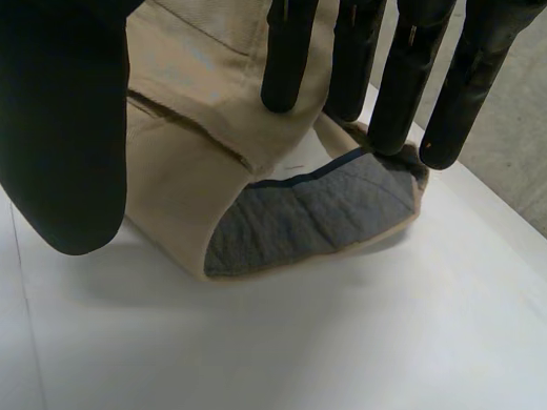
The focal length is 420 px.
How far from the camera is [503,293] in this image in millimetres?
252

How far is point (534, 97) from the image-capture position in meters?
0.51

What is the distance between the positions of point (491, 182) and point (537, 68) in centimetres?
15.0

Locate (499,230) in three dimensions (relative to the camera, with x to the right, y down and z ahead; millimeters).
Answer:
(222, 25, 398)

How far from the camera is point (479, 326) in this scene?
0.21 m

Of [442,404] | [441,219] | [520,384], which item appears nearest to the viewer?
[442,404]

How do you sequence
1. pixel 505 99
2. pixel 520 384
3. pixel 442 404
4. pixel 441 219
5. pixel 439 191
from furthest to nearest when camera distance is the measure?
pixel 505 99 → pixel 439 191 → pixel 441 219 → pixel 520 384 → pixel 442 404

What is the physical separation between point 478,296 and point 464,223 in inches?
4.49

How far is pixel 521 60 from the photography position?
0.52 metres

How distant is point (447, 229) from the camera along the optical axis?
0.30 metres

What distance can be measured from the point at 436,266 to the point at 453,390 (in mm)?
88

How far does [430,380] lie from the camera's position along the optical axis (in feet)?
0.54

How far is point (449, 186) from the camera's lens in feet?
1.37

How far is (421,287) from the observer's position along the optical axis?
21.6 centimetres

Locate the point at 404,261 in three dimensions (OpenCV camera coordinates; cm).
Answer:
(7.4, 3.2, 23.3)

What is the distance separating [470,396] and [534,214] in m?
0.42

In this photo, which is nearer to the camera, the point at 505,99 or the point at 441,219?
the point at 441,219

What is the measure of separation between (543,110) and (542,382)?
1.373 feet

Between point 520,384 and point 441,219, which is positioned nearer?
point 520,384

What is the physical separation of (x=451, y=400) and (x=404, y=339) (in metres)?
0.03

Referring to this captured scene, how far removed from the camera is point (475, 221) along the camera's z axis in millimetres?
357

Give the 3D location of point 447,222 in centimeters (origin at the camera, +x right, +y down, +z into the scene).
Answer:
(13.4, 1.3, 31.5)

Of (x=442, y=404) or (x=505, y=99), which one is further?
(x=505, y=99)
